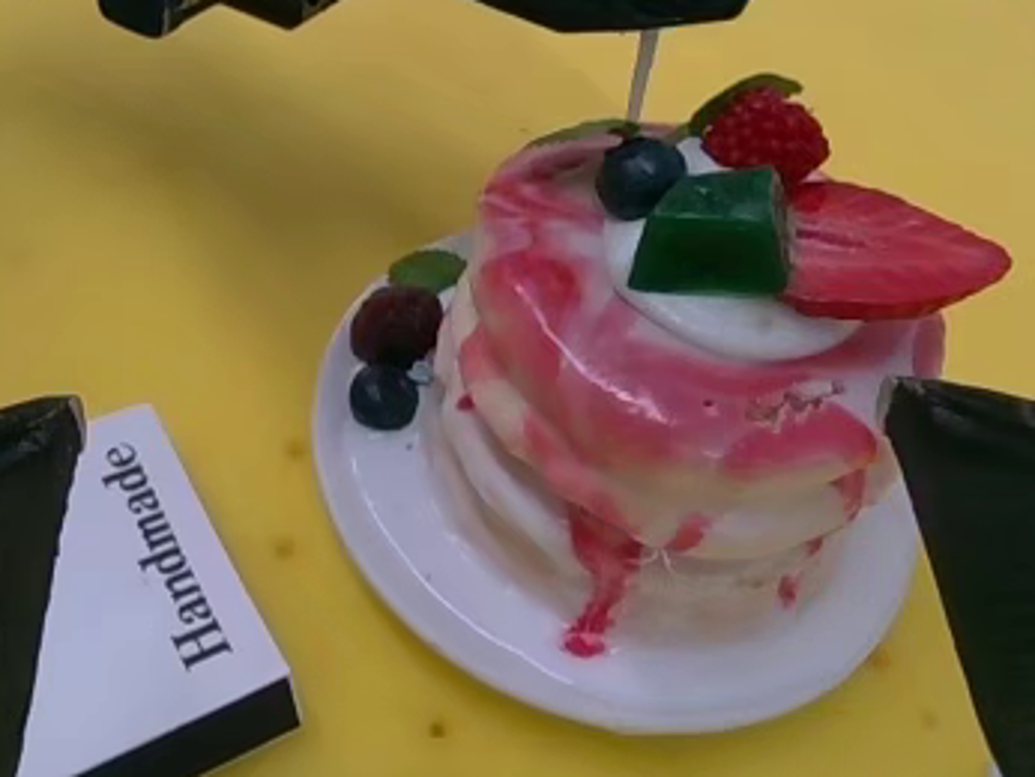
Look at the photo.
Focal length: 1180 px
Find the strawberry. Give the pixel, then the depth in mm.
(871, 252), 178 millimetres

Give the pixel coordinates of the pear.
not in the image

